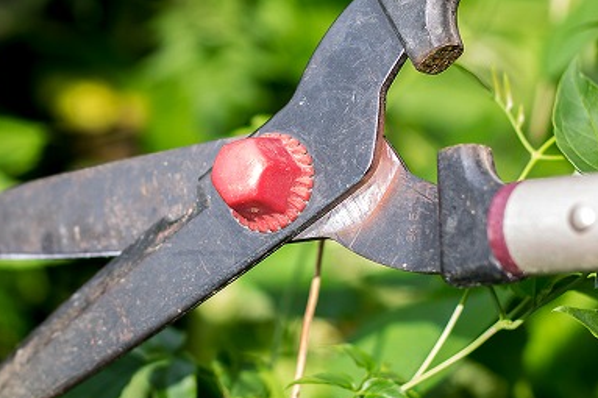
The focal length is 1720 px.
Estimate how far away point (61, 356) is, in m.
0.608
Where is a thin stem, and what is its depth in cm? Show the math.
Position in the image: (466, 350)
Opposite edges: (406, 387), (519, 320)
Size in pixels = √((519 - 406)² + (387 - 320)²) = 131 px
Physical size ≈ 4.5 cm
Distance from the camera = focal length × physical size / size in pixels = 1720 × 4.5 / 131 = 59.1 cm
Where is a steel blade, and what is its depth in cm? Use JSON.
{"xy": [61, 213], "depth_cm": 63.8}
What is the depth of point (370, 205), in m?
0.586
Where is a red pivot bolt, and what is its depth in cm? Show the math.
Position in the image: (264, 180)
Opposite edges: (214, 163), (311, 195)
Size in pixels = √((311 - 214)² + (195 - 163)²) = 102 px
Physical size ≈ 3.5 cm
Distance from the camera = focal length × physical size / size in pixels = 1720 × 3.5 / 102 = 59.0 cm
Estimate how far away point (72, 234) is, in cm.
63.4
